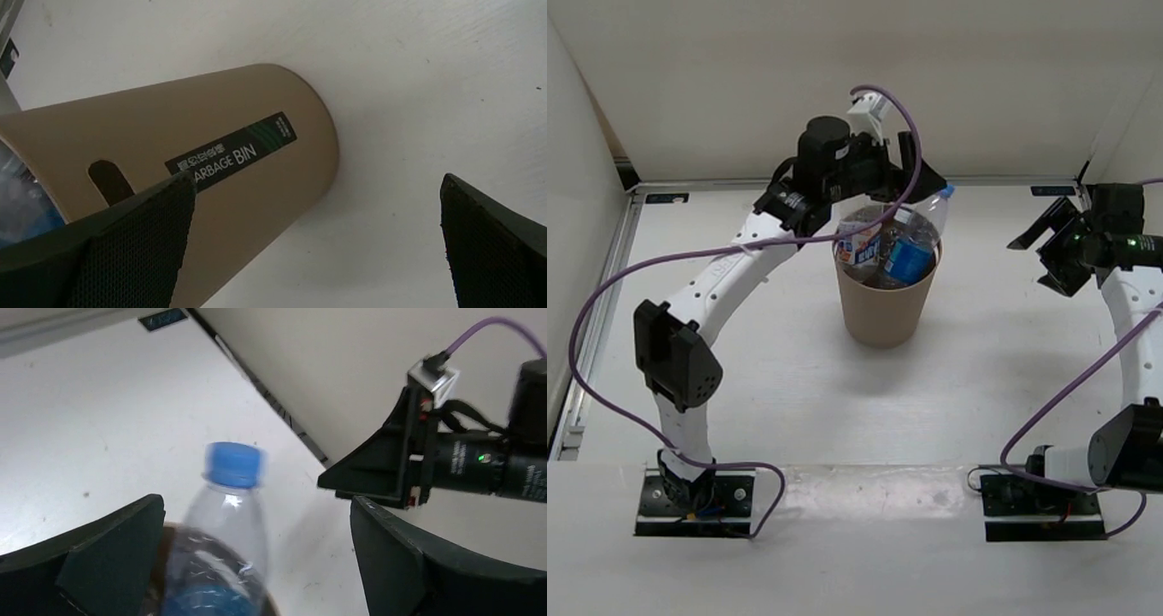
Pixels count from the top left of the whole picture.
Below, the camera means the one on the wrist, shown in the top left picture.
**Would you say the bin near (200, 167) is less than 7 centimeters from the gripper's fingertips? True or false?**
False.

